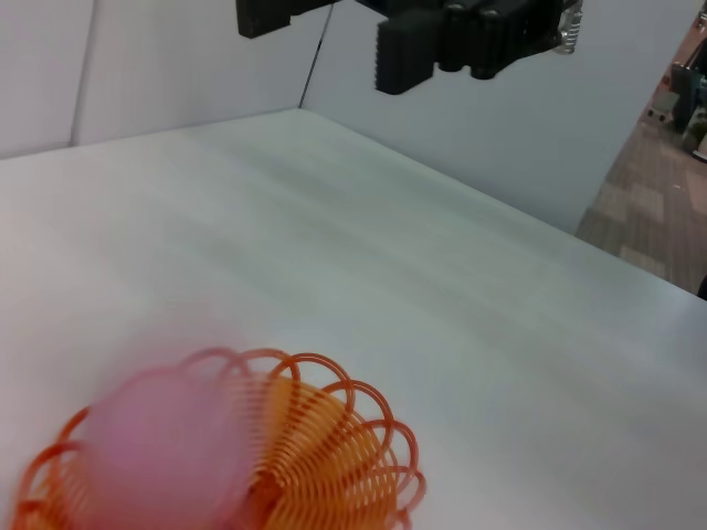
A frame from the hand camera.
Weighing the spot at <246, 104> against the spot at <78, 410> for camera distance, the nearer is the spot at <78, 410>.
From the camera's viewpoint, the closer of the spot at <367, 219> and the spot at <601, 78> is the spot at <367, 219>.
The spot at <684, 281> and the spot at <367, 219> are 1869 millimeters apart.
The camera sees the spot at <684, 281> at a depth of 2152 millimeters.
From the spot at <147, 167> to the spot at <246, 104> it is 225 millimeters.
The distance from the spot at <601, 78> to the spot at <78, 410> is 639 millimeters.
Between the spot at <147, 167> and the spot at <545, 190>, the one that lies farther from the camera is the spot at <545, 190>.
